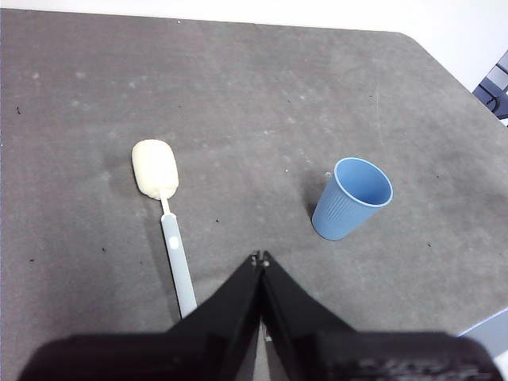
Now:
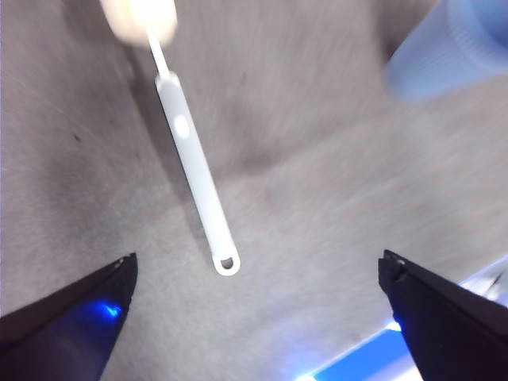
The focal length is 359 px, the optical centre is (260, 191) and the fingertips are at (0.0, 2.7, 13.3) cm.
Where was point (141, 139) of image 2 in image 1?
[145, 253]
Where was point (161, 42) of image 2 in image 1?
[167, 196]
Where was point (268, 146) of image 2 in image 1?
[230, 262]
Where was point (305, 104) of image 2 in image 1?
[257, 238]
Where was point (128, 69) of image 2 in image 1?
[144, 212]
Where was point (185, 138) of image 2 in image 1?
[175, 249]
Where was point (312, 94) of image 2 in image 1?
[262, 233]
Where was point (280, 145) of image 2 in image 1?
[238, 263]
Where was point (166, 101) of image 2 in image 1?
[166, 228]
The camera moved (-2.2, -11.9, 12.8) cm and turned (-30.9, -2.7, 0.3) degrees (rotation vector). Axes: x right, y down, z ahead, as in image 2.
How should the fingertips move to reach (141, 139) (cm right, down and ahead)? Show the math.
Same point in image 1: (145, 253)
Lens distortion: small
With the camera's turn undone = (145, 253) rotated by (30.9, 2.7, -0.3) degrees = (158, 54)
Parallax in y = 54 - 139 = -85 px
Pixels from centre = 54 - 191 = -137 px
Depth = (focal length × move down - pixels from centre × move ahead) / parallax = (359 × (-11.9) - (-137) × 12.8) / (-85) = (-4272.1 - (-1753.6)) / (-85) = -2518.5 / (-85) = 29.6 cm
Right of the camera = (x - centre x) × depth / focal length = (141 - 260) × 29.6 / 359 = -9.8 cm
Down from the camera = (y - centre y) × depth / focal length = (139 - 191) × 29.6 / 359 = -4.3 cm
From the fingertips = (right, down, depth) - fingertips = (-9.8, -4.3, 29.6) - (0.0, 2.7, 13.3) = (-9.8, -7.0, 16.3) cm
Between the fingers? no
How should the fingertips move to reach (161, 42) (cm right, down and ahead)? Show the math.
Same point in image 1: (167, 196)
Lens distortion: small
With the camera's turn undone = (167, 196) rotated by (30.9, 2.7, -0.3) degrees = (172, -15)
Parallax in y = -15 - 42 = -57 px
Pixels from centre = -15 - 191 = -206 px
Depth = (focal length × move down - pixels from centre × move ahead) / parallax = (359 × (-11.9) - (-206) × 12.8) / (-57) = (-4272.1 - (-2636.8)) / (-57) = -1635.3 / (-57) = 28.7 cm
Right of the camera = (x - centre x) × depth / focal length = (161 - 260) × 28.7 / 359 = -7.9 cm
Down from the camera = (y - centre y) × depth / focal length = (42 - 191) × 28.7 / 359 = -11.9 cm
From the fingertips = (right, down, depth) - fingertips = (-7.9, -11.9, 28.7) - (0.0, 2.7, 13.3) = (-7.9, -14.6, 15.4) cm
Between the fingers? no
